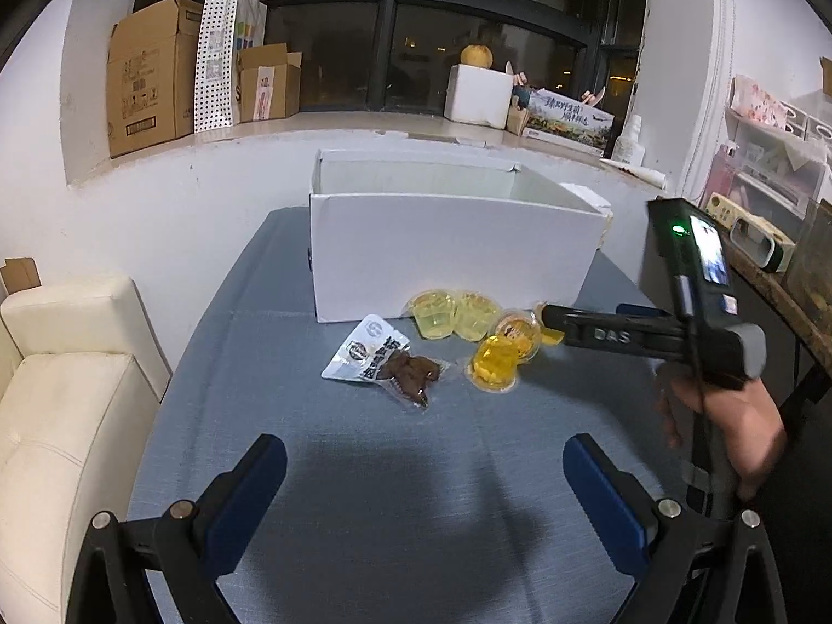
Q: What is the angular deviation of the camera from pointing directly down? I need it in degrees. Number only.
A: 53
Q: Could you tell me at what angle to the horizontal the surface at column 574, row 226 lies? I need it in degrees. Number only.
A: 90
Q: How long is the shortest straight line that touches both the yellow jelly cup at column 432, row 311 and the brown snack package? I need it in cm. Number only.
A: 4
